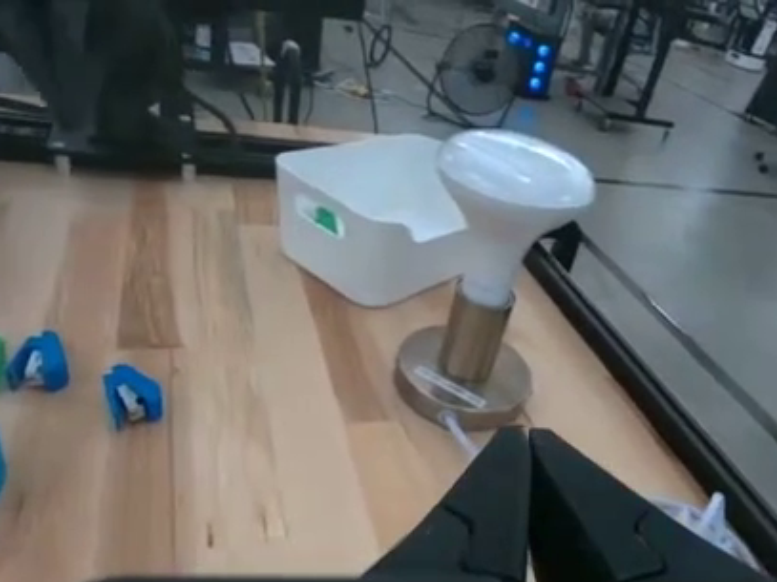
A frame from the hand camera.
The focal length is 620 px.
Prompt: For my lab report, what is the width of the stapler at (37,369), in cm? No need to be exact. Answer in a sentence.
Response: To grasp the stapler at (37,369), the gripper must open about 3 centimeters.

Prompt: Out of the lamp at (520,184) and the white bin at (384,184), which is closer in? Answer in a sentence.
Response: Between the lamp at (520,184) and the white bin at (384,184), the one more in the foreground is the lamp.

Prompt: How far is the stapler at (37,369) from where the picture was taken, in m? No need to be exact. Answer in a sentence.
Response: Relative to the camera, the stapler at (37,369) sits at a depth of 0.35 meters.

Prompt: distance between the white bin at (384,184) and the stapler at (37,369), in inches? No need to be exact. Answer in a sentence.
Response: The white bin at (384,184) and the stapler at (37,369) sit about 14 inches from each other.

